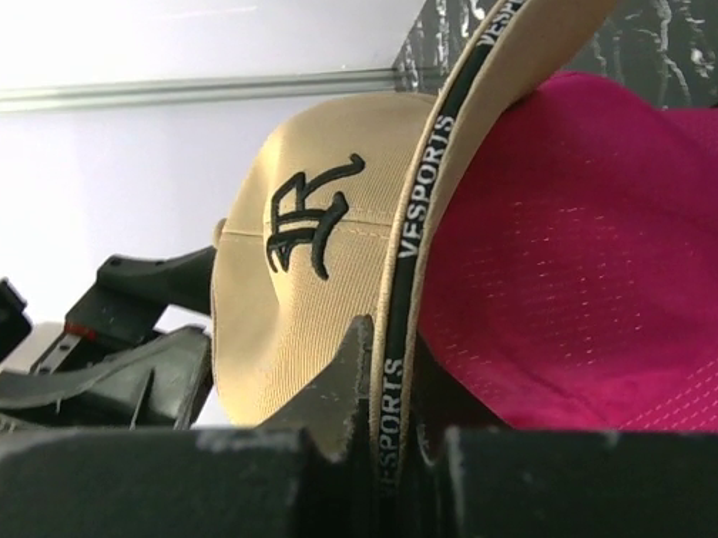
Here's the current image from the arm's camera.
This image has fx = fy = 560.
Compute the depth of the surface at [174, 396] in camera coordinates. 29.3 cm
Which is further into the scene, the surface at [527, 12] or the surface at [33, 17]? the surface at [33, 17]
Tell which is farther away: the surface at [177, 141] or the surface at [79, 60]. the surface at [177, 141]
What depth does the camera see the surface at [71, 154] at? 90.9 cm
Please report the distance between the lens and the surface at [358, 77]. 97.5 cm
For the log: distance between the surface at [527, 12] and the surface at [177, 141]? 92.5 cm
